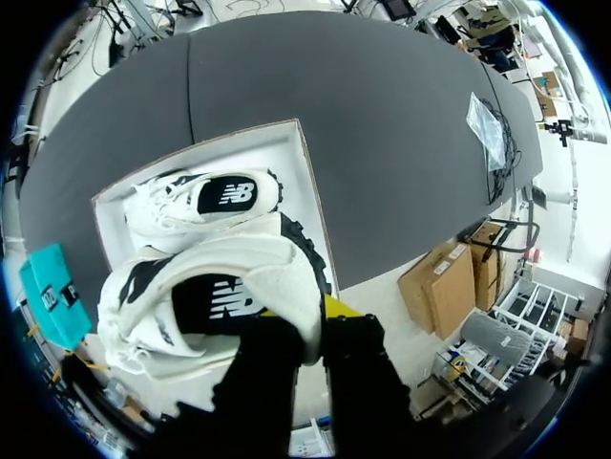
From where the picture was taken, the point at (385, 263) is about 43.3 centimetres away.
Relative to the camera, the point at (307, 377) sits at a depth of 138.4 centimetres.
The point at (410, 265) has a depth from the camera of 138.7 centimetres.
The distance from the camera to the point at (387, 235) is 42.2 centimetres.
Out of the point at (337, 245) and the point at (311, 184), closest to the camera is the point at (311, 184).
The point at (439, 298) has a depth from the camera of 108.7 centimetres.
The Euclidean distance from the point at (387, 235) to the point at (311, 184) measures 24.5 centimetres.
